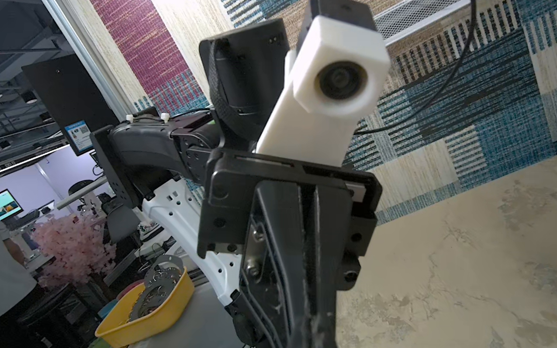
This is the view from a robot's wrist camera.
Measure the surface at (307, 310) to the surface at (544, 19), straight line. (Unit: mm) Roughly is fine.
Approx. 741 mm
how about the surface at (544, 19), is it farther than 1200 mm from the camera
No
Depth of the surface at (307, 310) from the viewer in mm? Roughly is fine.
Approx. 96 mm
How much further from the camera does the surface at (407, 198) appear to be than the surface at (531, 239) in mm? Roughly is fine.
Approx. 285 mm
Distance of the surface at (413, 34) from the lens in mm? Roughly is fine.
Approx. 572 mm
camera to the surface at (536, 29) distance pls
(Unit: mm) Roughly is fine.
Approx. 520 mm
For the log: distance between the surface at (536, 29) and the surface at (531, 239) in mm? Roughly is fine.
Approx. 398 mm
Depth estimate for the surface at (245, 249), please. (Unit: mm) Roughly is fine.
Approx. 164 mm
